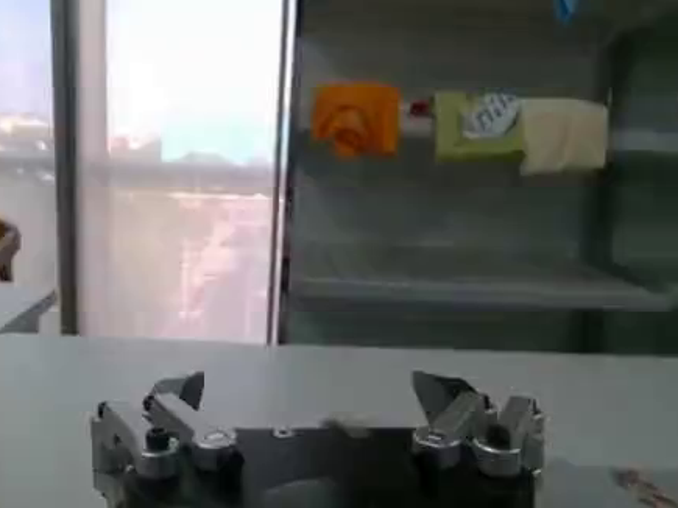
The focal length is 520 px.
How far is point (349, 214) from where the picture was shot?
1518 millimetres

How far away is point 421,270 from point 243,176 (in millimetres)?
713

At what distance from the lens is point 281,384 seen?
0.506 m

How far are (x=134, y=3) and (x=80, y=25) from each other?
0.619 ft

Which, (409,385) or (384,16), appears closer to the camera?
(409,385)

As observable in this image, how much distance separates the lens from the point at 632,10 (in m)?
1.377

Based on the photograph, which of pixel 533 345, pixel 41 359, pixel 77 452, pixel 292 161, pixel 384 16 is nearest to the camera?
pixel 77 452

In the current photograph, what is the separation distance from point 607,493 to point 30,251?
180.2 cm

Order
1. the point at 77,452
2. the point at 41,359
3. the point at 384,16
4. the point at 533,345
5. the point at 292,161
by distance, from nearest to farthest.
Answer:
the point at 77,452 < the point at 41,359 < the point at 292,161 < the point at 384,16 < the point at 533,345

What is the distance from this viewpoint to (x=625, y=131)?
1241 mm

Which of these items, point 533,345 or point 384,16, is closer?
point 384,16

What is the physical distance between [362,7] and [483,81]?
41.1 cm

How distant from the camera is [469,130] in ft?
3.728

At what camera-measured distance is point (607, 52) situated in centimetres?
156.4

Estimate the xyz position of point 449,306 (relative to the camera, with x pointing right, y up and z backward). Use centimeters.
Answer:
(32.3, -15.6, -157.7)

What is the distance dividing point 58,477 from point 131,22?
62.41 inches

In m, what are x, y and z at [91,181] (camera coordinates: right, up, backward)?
(-0.831, 0.244, -1.641)

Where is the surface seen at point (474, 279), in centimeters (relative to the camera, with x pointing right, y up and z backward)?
(31.6, -6.1, -126.2)

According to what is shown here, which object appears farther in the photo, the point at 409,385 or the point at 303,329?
the point at 303,329

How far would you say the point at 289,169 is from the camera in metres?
0.999

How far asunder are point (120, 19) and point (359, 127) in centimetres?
98.9

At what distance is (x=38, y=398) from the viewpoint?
42.8 centimetres

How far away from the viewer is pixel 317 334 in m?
1.557
